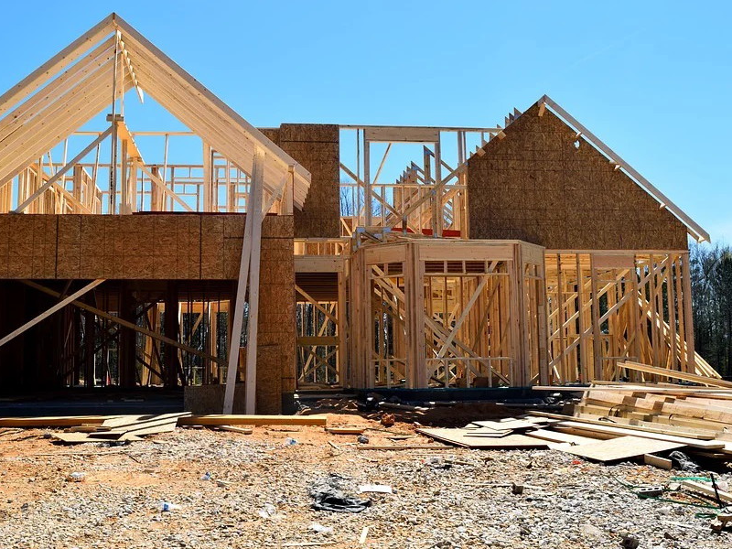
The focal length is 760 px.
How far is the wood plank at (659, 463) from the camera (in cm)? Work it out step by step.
Opposite edges: (643, 457), (672, 466)
Real size ~ 35.5 cm
Size in the image = sqrt((672 - 643)**2 + (466 - 457)**2) = 30 px
Depth = focal length * real size / size in the image = 760 * 35.5 / 30 = 899.3 cm
